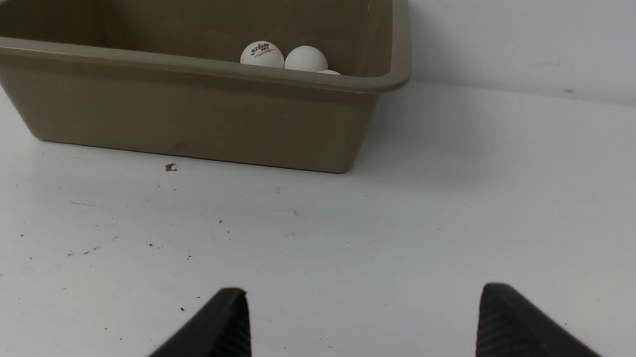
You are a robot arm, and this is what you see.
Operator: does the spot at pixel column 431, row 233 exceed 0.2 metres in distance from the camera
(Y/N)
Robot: Y
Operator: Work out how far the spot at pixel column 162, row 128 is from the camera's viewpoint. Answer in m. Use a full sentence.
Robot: In this image, the depth of the spot at pixel column 162, row 128 is roughly 0.411 metres.
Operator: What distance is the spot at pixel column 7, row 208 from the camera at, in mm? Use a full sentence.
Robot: The spot at pixel column 7, row 208 is at a depth of 377 millimetres.
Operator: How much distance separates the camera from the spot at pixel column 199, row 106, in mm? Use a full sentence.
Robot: From where the picture was taken, the spot at pixel column 199, row 106 is about 388 millimetres away.
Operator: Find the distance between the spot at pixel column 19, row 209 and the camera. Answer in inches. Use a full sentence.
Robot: The spot at pixel column 19, row 209 lies at roughly 14.9 inches from the camera.
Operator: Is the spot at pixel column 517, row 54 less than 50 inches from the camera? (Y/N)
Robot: Y
